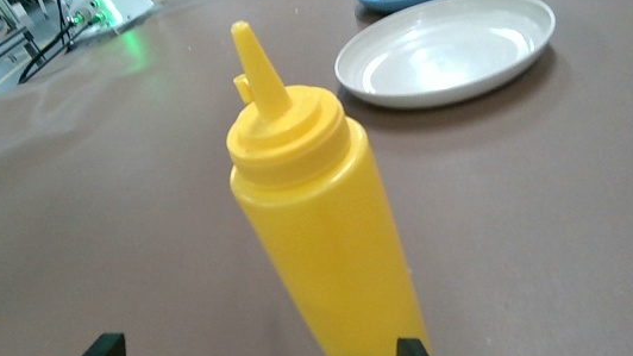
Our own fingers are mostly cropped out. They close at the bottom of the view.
How far are the fingers' ends from the yellow squeeze bottle seen at 317,213? Reply in plain English.
The yellow squeeze bottle seen at 317,213 is located 6.1 cm from the end effector's fingertips.
